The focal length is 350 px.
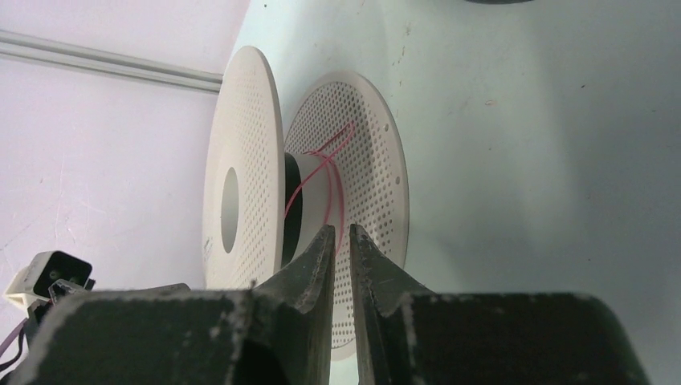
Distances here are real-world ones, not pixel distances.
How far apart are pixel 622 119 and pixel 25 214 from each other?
682mm

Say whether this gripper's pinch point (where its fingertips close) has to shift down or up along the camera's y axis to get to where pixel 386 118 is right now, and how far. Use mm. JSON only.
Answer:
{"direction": "up", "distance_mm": 58}

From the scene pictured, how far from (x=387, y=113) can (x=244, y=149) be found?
81 mm

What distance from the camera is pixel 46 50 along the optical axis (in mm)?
556

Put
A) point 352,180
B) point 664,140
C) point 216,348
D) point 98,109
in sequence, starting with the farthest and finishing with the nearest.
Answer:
point 98,109, point 352,180, point 664,140, point 216,348

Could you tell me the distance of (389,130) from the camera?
184 mm

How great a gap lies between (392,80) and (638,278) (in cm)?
13.8

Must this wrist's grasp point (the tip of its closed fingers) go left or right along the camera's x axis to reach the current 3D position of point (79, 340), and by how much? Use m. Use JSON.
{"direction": "left", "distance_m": 0.024}

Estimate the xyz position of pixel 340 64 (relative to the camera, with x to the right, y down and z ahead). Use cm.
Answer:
(-0.2, -9.0, 24.0)

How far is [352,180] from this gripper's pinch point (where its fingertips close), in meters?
0.071

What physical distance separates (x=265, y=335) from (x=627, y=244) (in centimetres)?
10.0

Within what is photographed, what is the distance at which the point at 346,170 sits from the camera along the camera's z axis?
0.731 ft

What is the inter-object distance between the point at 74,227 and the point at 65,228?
0.036ft

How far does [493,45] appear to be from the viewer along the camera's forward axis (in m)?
0.130

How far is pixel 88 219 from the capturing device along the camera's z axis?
53.8 centimetres

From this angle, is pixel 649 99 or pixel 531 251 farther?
pixel 531 251

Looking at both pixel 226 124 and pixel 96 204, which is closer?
pixel 226 124

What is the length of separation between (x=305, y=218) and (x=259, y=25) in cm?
32.6

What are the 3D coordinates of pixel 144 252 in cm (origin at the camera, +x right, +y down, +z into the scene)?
(-32.6, 9.6, 56.3)

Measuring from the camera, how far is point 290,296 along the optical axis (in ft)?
0.250

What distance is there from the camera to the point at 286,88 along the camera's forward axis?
1.101ft

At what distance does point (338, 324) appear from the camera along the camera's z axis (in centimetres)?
21.9

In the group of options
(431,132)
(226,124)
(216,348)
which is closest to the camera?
(216,348)

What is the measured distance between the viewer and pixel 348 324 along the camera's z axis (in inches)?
8.17

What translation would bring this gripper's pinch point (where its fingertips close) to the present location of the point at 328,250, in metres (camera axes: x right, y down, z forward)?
(-0.004, 0.001, -0.037)

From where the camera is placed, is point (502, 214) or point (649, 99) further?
point (502, 214)

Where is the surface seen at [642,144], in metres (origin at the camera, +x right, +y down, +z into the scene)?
(0.078, -0.013, 0.089)
